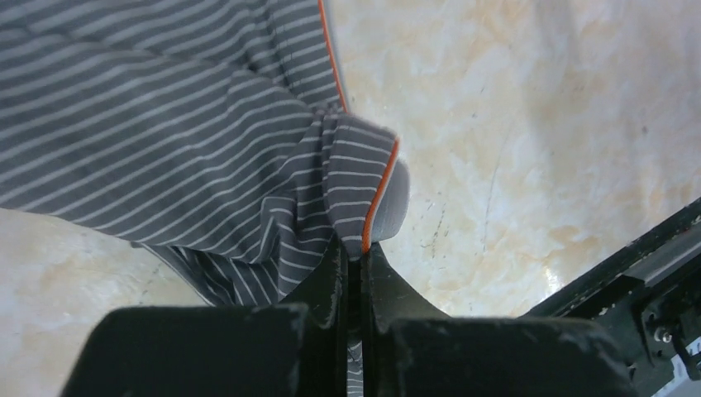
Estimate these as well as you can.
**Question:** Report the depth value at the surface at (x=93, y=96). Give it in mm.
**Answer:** 152 millimeters

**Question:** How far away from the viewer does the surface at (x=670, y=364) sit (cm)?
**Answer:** 32.5 centimeters

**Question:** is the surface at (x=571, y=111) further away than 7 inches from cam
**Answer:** yes

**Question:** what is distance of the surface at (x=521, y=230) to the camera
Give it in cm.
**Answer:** 25.6 centimeters

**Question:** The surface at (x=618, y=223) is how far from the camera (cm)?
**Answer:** 28.7 centimeters

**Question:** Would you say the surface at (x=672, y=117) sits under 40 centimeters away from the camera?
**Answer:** yes

